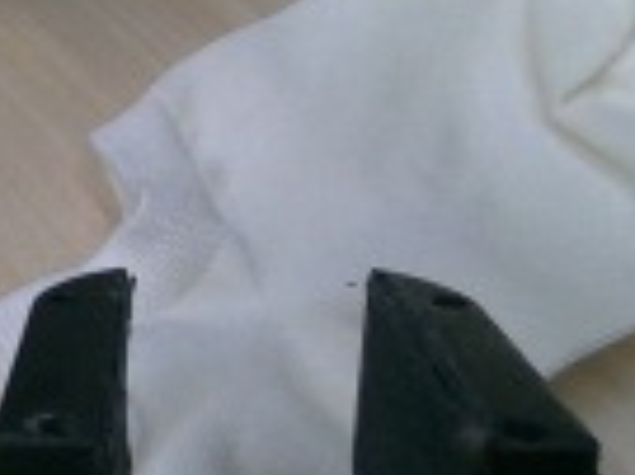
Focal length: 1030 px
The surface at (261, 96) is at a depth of eighteen centimetres.
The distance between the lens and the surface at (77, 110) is eighteen centimetres.
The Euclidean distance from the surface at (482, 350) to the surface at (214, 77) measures eleven centimetres.
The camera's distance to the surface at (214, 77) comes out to nineteen centimetres.
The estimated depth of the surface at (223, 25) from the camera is nineteen centimetres.
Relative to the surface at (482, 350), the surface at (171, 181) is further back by nine centimetres.
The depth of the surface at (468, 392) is eight centimetres.
